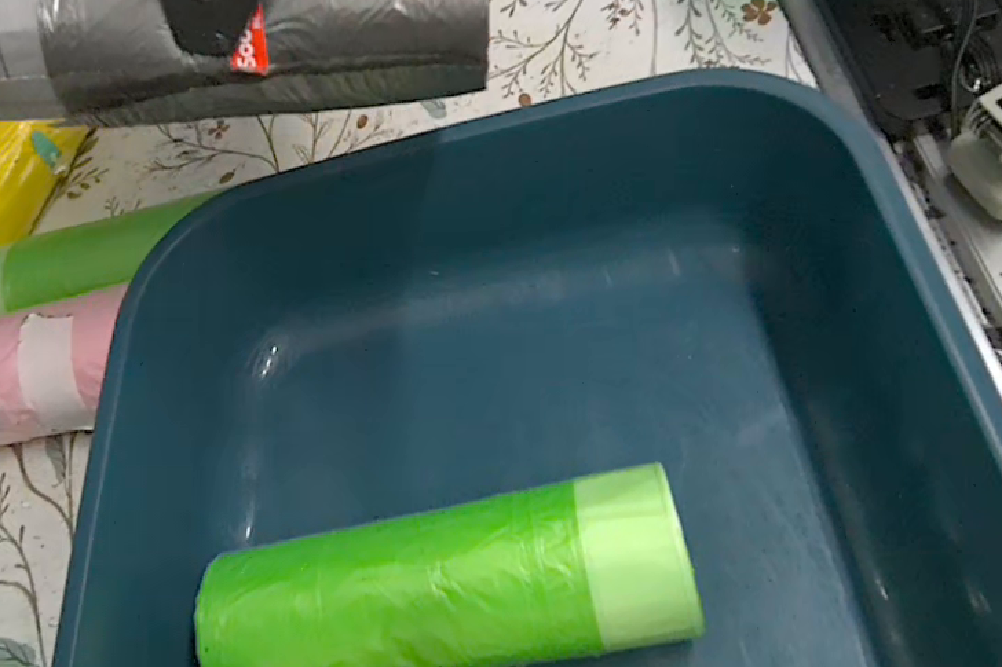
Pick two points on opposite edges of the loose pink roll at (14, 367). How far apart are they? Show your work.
Actual size ≈ 4.7 cm
Endpoints: (3, 318), (31, 440)
Apparent size = √((31 − 3)² + (440 − 318)²) = 125 px
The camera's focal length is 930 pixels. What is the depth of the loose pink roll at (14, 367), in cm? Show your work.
Depth = focal length × actual size ÷ apparent size = 930 × 4.7 ÷ 125 = 35.0 cm
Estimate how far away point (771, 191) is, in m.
0.31
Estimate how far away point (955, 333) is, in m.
0.23
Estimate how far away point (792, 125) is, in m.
0.29
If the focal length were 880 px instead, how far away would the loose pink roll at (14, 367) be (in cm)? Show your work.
Depth = focal length × actual size ÷ apparent size = 880 × 4.7 ÷ 125 = 33.1 cm
